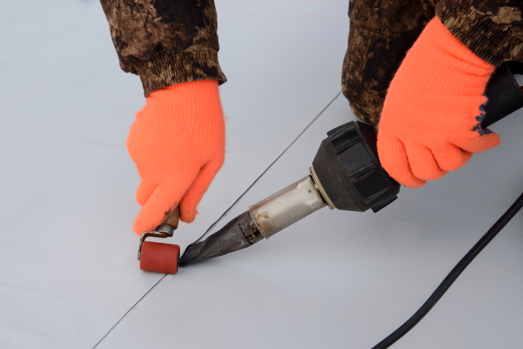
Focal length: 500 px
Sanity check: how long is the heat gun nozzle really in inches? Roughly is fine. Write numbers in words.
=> Four inches.
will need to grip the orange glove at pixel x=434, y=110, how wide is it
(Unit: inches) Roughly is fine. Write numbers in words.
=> Four inches.
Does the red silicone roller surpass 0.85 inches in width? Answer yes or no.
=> Yes.
